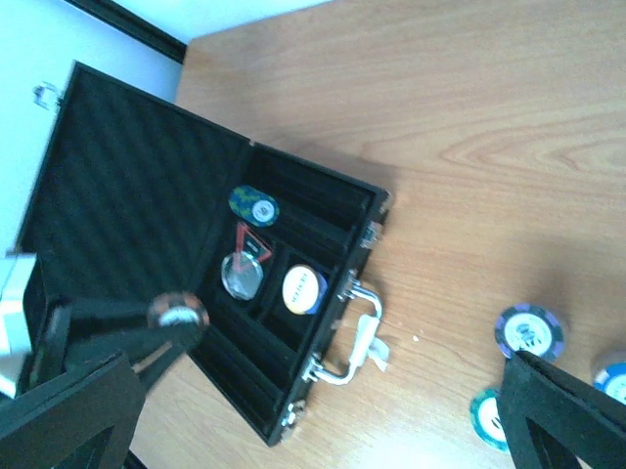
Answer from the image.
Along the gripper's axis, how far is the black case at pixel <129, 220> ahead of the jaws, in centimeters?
34.9 cm
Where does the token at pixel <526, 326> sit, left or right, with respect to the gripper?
right
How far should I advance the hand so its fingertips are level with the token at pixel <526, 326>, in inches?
5.0 in
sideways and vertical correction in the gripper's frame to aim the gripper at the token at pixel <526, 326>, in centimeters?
right by 13.5 cm, down by 9.0 cm
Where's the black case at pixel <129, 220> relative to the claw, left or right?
left
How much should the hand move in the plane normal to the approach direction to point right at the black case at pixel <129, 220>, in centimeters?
left by 23.1 cm, down by 11.4 cm
